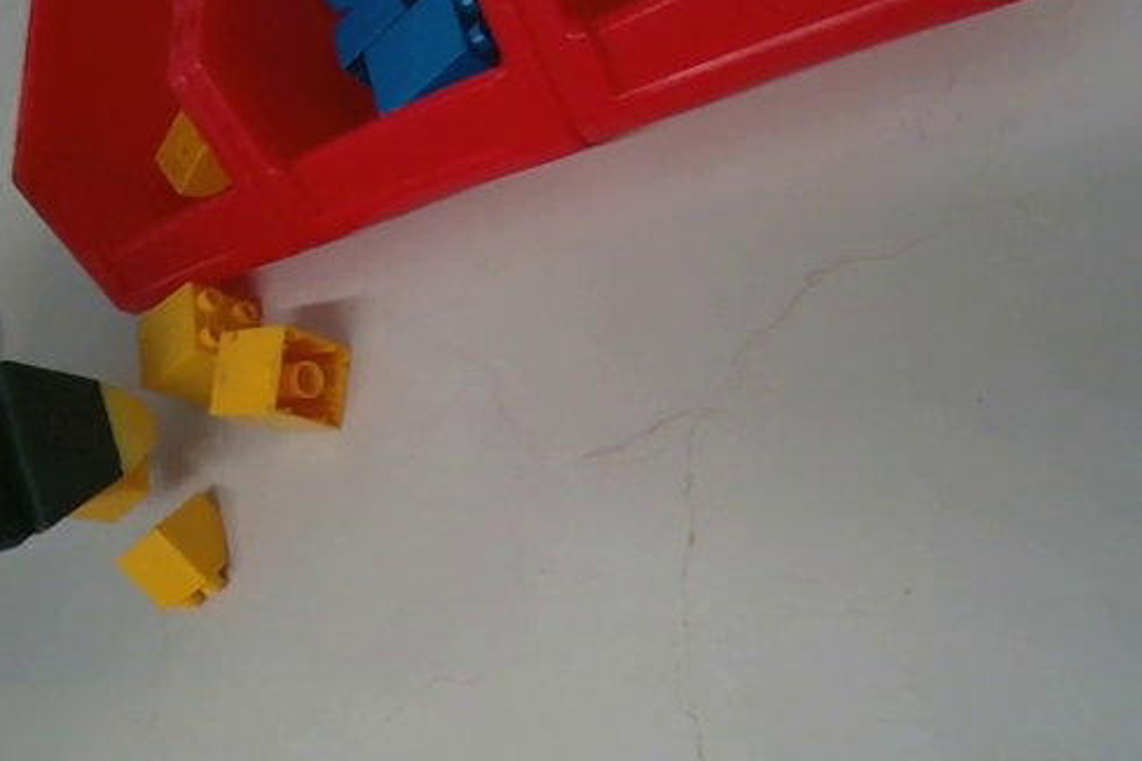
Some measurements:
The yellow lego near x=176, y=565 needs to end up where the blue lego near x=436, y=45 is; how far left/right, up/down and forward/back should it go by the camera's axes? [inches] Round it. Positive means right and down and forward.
(+4, -7, -3)
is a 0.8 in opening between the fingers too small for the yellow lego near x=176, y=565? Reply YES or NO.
YES
